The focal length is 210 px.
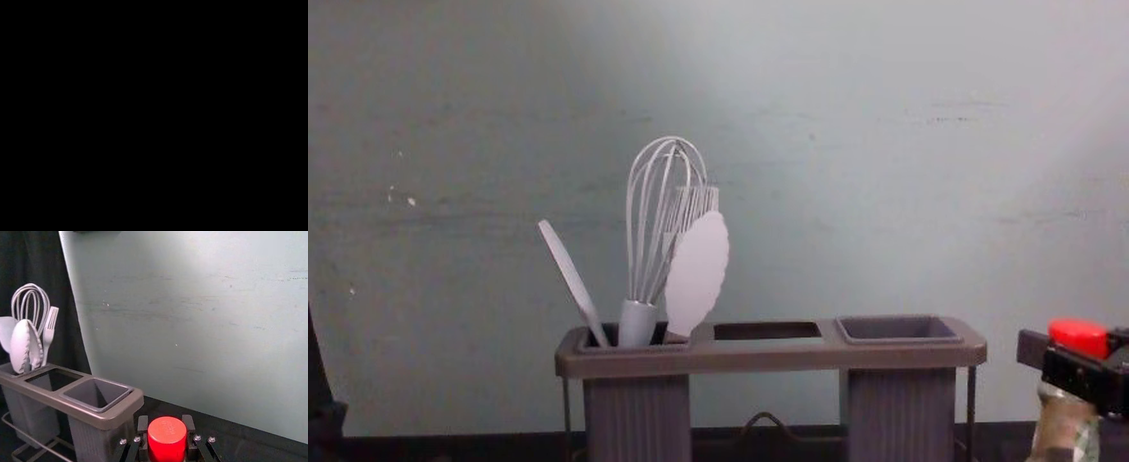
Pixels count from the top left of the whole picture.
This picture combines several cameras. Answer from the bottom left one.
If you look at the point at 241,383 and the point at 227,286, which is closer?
the point at 227,286

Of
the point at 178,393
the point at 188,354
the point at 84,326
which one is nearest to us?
the point at 188,354

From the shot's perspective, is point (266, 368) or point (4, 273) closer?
point (266, 368)

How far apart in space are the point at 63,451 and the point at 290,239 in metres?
0.714

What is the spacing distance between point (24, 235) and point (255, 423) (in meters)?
1.156

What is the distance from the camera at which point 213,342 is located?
72.0 cm

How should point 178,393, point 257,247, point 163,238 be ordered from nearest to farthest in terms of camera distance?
1. point 257,247
2. point 163,238
3. point 178,393

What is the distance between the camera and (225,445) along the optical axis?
0.359m

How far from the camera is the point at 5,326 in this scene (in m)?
0.307

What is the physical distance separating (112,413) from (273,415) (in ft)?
2.271

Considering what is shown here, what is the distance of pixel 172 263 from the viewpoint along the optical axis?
70.8 centimetres

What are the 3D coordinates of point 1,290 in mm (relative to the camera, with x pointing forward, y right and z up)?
(806, -613, 225)

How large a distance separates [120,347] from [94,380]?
2.301 ft

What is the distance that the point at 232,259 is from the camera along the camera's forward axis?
613mm

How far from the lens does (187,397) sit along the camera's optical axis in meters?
0.846

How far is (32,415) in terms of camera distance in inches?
11.24

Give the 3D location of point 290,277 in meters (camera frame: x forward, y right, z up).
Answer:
(0.559, 0.371, 0.188)

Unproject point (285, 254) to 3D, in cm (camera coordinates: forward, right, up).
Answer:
(55.0, 35.0, 24.6)

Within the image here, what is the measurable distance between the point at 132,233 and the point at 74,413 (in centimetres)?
73.0

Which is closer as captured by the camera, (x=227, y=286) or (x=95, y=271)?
(x=227, y=286)

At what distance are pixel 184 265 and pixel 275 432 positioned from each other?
2.133 ft

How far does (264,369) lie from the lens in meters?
0.662

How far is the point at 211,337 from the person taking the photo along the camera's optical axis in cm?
71.9
